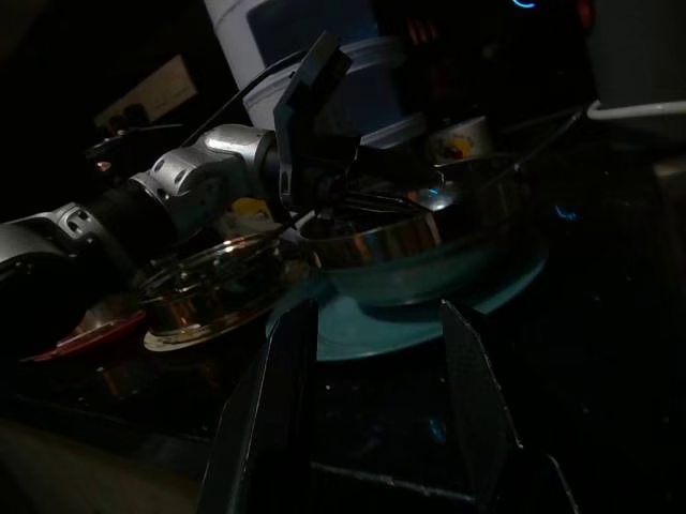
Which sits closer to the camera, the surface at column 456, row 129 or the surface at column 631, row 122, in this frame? The surface at column 631, row 122
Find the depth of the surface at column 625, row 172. 43.4 cm
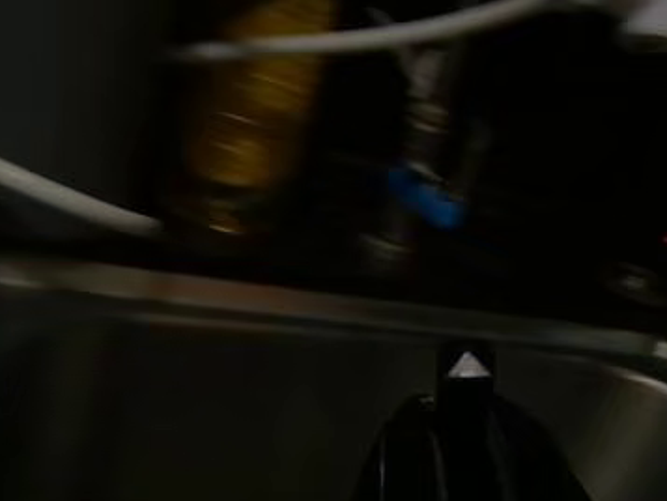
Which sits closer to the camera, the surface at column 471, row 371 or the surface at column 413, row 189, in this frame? The surface at column 471, row 371
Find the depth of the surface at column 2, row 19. 38.6 cm
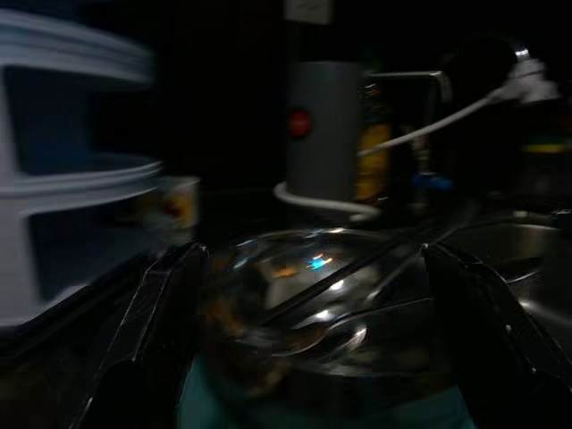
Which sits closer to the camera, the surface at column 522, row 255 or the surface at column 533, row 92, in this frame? The surface at column 533, row 92
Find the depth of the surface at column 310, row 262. 22.9 cm
